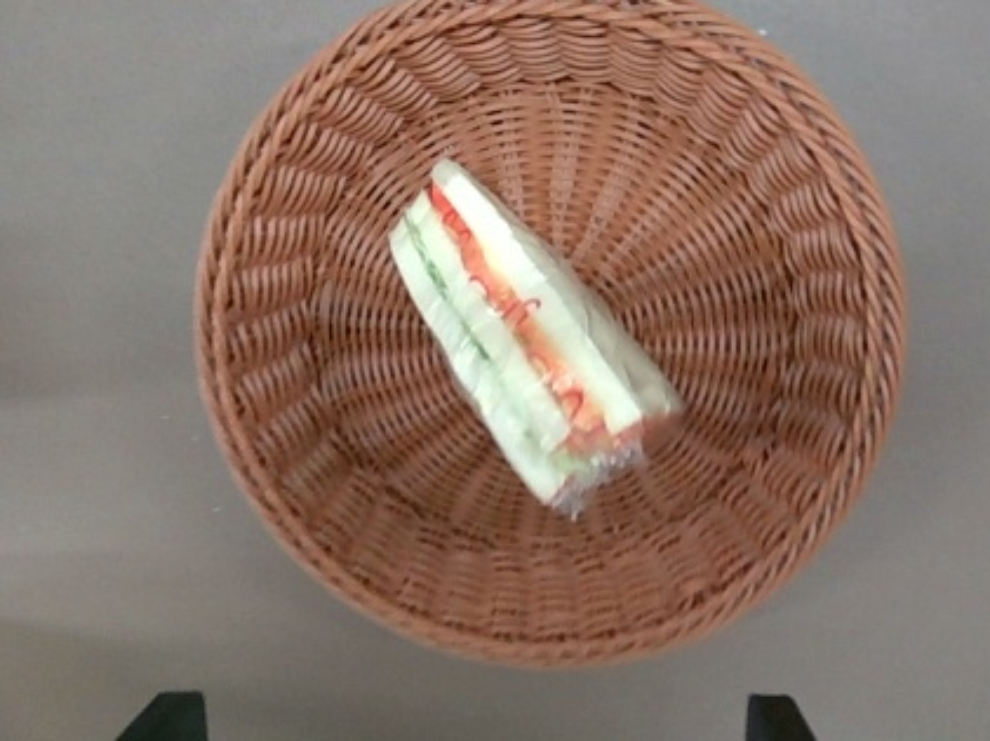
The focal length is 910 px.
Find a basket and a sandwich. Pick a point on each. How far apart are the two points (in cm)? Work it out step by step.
Basket: pixel (299, 450), depth ≈ 41.6 cm
Sandwich: pixel (527, 363), depth ≈ 32.5 cm
Offset across the image ≈ 11.2 cm
Depth offset = 41.6 - 32.5 = 9.1 cm
Total distance = sqrt(offset across the image^2 + depth offset^2) = sqrt(11.2^2 + 9.1^2) = 14.4 cm
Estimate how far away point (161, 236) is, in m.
0.421
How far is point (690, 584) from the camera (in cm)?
41.9
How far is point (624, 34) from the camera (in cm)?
34.1
